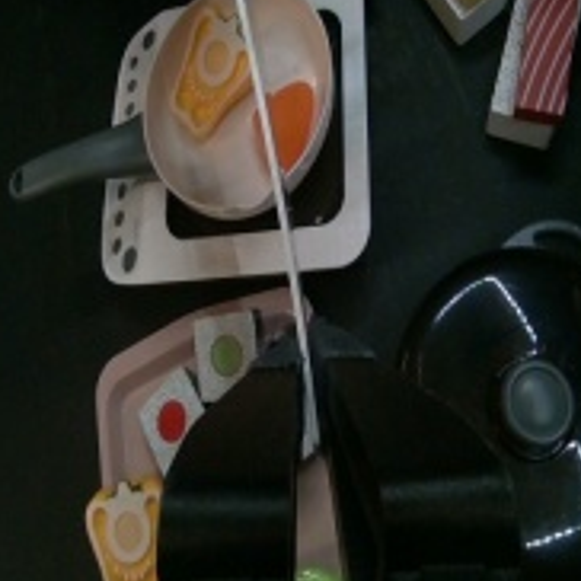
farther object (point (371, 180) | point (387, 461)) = point (371, 180)
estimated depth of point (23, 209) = 0.395 m
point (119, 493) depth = 0.294 m
